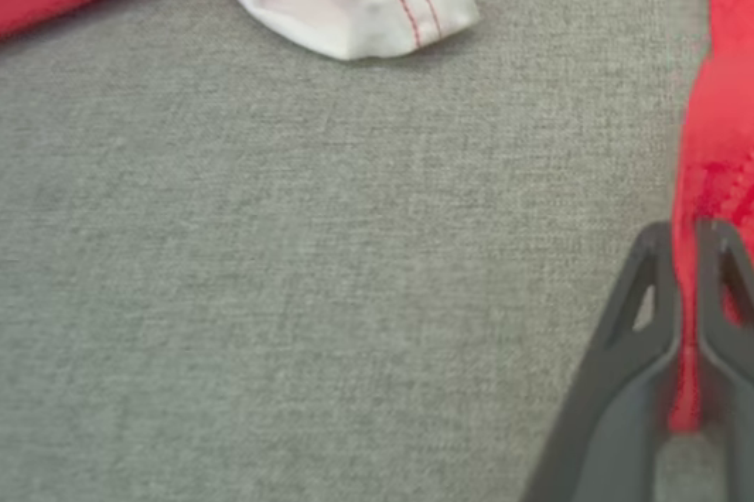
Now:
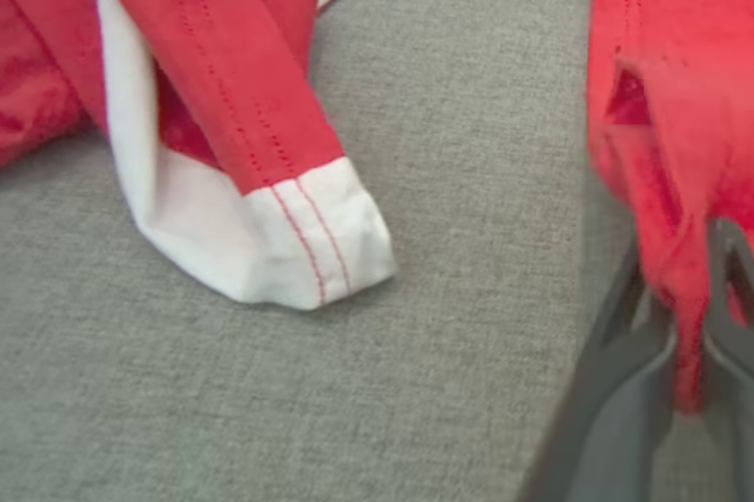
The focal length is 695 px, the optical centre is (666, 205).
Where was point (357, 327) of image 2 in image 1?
[451, 70]
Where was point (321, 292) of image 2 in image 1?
[416, 34]
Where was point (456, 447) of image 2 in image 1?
[554, 145]
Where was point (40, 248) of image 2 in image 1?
[163, 47]
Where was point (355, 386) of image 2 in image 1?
[458, 111]
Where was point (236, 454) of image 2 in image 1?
[367, 168]
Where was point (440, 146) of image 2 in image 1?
out of view
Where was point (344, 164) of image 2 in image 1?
out of view
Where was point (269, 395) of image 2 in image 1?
[385, 124]
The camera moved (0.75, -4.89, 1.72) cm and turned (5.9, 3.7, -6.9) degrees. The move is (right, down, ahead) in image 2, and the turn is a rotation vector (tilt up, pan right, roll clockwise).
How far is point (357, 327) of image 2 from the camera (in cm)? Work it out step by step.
In image 1: (451, 70)
Lens distortion: small
Without the rotation = (451, 70) rotated by (-5.9, -3.7, 6.9) degrees = (419, 113)
Parallax in y = 113 - 327 = -214 px
Pixels from centre = 113 - 205 = -92 px
Depth = (focal length × move down - pixels from centre × move ahead) / parallax = (695 × (-4.89) - (-92) × 1.72) / (-214) = (-3398.55 - (-158.24)) / (-214) = -3240.31 / (-214) = 15.1 cm
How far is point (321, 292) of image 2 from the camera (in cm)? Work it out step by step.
In image 1: (416, 34)
Lens distortion: small
Without the rotation = (416, 34) rotated by (-5.9, -3.7, 6.9) degrees = (389, 74)
Parallax in y = 74 - 292 = -218 px
Pixels from centre = 74 - 205 = -131 px
Depth = (focal length × move down - pixels from centre × move ahead) / parallax = (695 × (-4.89) - (-131) × 1.72) / (-218) = (-3398.55 - (-225.32)) / (-218) = -3173.23 / (-218) = 14.6 cm
